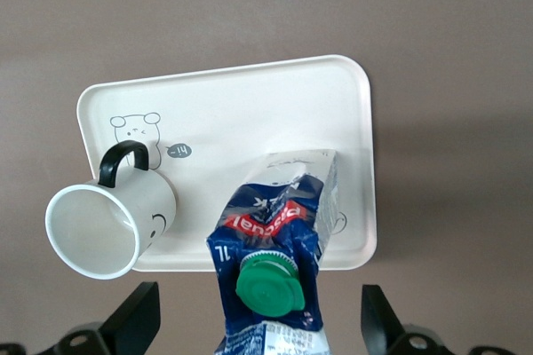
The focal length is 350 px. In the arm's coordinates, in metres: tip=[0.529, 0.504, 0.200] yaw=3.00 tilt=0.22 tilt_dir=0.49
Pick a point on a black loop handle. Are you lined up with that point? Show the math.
Black loop handle: at (121, 149)
Going straight down, the gripper lands at: (265, 288)
Offset right in the image ≈ -0.167 m
Offset up in the image ≈ 0.039 m
Image right, in the arm's axes = (cos(yaw), sin(yaw)) = (cos(3.00), sin(3.00)) = (-0.990, 0.141)
Image up, in the arm's axes = (-sin(yaw), cos(yaw)) = (-0.141, -0.990)
Move = offset right × image right + offset up × image up = -0.167 × (-0.990, 0.141) + 0.039 × (-0.141, -0.990) = (0.160, -0.062) m
Goal = tip + move = (0.529, 0.504) + (0.160, -0.062) = (0.689, 0.442) m
Length of the move = √(0.160² + (-0.062)²) = 0.172 m
Lined up (within 0.02 m)? 0.172 ≥ 0.02, so no
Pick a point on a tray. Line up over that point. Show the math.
Tray: at (206, 122)
Going straight down, the gripper lands at: (265, 288)
Offset right in the image ≈ -0.105 m
Offset up in the image ≈ 0.058 m
Image right, in the arm's axes = (cos(yaw), sin(yaw)) = (cos(3.00), sin(3.00)) = (-0.990, 0.141)
Image up, in the arm's axes = (-sin(yaw), cos(yaw)) = (-0.141, -0.990)
Move = offset right × image right + offset up × image up = -0.105 × (-0.990, 0.141) + 0.058 × (-0.141, -0.990) = (0.096, -0.072) m
Goal = tip + move = (0.529, 0.504) + (0.096, -0.072) = (0.625, 0.432) m
Length of the move = √(0.096² + (-0.072)²) = 0.120 m
Lined up before the move (within 0.02 m)? 0.120 ≥ 0.02, so no
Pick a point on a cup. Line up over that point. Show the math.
Cup: at (103, 222)
Going straight down, the gripper lands at: (265, 288)
Offset right in the image ≈ -0.223 m
Offset up in the image ≈ -0.049 m (measured parallel to the ground, though from here the point appears above the landing spot)
Image right, in the arm's axes = (cos(yaw), sin(yaw)) = (cos(3.00), sin(3.00)) = (-0.990, 0.141)
Image up, in the arm's axes = (-sin(yaw), cos(yaw)) = (-0.141, -0.990)
Move = offset right × image right + offset up × image up = -0.223 × (-0.990, 0.141) + (-0.049) × (-0.141, -0.990) = (0.228, 0.017) m
Goal = tip + move = (0.529, 0.504) + (0.228, 0.017) = (0.757, 0.521) m
Length of the move = √(0.228² + 0.017²) = 0.229 m
Lined up before the move (within 0.02 m)? 0.229 ≥ 0.02, so no
